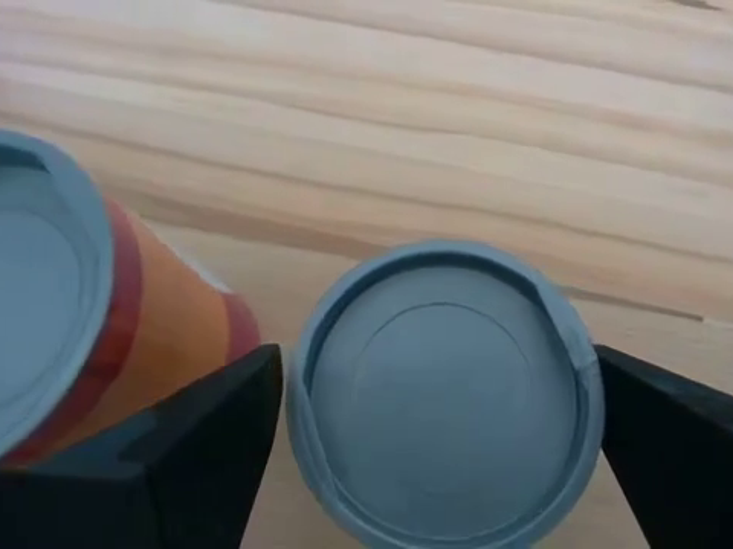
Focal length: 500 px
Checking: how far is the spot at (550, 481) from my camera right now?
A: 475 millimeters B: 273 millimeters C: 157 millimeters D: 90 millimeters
D: 90 millimeters

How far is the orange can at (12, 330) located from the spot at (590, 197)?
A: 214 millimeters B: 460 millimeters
A: 214 millimeters

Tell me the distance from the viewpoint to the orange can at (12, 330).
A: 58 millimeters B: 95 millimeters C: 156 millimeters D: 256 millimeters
B: 95 millimeters

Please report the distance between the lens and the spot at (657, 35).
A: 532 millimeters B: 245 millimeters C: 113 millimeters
B: 245 millimeters

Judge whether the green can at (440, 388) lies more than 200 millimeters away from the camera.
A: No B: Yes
A: No

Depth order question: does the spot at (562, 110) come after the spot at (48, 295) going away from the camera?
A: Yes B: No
A: Yes

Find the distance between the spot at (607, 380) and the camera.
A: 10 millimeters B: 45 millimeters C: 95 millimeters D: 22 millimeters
C: 95 millimeters

